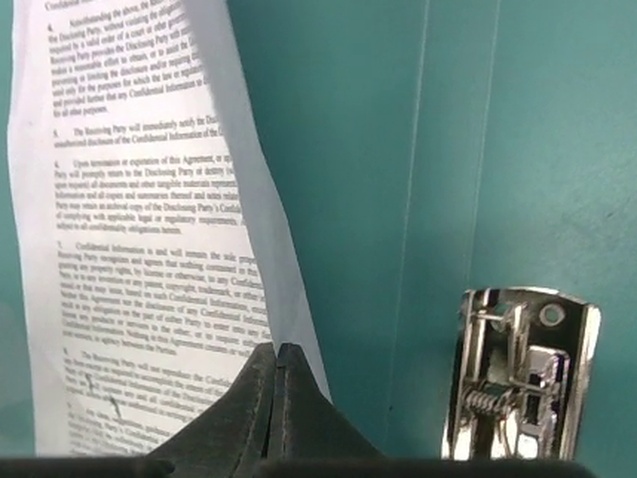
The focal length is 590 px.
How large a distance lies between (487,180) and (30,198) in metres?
0.19

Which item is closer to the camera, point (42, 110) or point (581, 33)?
point (581, 33)

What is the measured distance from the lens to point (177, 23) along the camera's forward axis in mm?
201

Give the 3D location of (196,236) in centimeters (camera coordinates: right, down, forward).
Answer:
(-4.3, -0.1, 20.3)

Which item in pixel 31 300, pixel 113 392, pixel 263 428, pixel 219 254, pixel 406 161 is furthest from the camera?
pixel 31 300

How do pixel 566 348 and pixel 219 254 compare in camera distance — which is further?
pixel 219 254

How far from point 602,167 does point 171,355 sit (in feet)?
0.50

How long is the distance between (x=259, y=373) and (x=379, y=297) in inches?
2.78

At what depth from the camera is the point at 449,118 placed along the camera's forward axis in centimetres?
17.0

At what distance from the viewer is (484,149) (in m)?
0.17

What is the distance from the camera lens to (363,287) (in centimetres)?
18.6

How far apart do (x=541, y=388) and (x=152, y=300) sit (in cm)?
13.7

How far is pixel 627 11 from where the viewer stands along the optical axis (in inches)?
5.77

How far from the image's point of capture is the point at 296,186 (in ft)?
0.65

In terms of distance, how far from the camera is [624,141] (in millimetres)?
147

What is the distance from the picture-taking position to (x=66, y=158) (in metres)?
0.24

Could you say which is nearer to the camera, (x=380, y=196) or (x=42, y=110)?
(x=380, y=196)

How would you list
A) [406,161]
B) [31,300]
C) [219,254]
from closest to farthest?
[406,161]
[219,254]
[31,300]

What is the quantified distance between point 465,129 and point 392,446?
99 mm

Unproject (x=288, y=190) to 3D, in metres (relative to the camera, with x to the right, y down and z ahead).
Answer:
(-0.010, -0.016, 0.199)

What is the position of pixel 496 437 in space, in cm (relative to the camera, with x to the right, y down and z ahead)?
(4.9, 5.5, 15.9)

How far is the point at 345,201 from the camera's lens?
7.41 inches

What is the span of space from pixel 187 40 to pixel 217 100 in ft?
0.08
